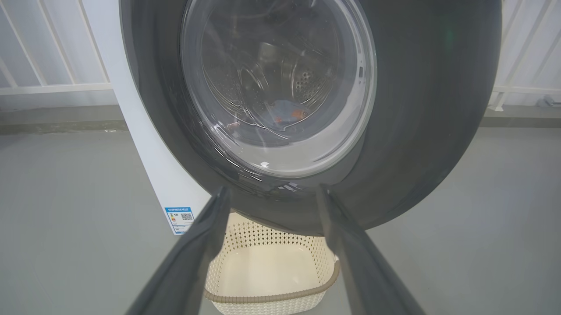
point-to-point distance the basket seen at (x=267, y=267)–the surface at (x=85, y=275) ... 45 centimetres
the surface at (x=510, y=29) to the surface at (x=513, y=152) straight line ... 66 centimetres
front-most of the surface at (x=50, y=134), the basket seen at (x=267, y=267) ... the basket seen at (x=267, y=267)
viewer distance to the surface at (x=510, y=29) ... 105 centimetres
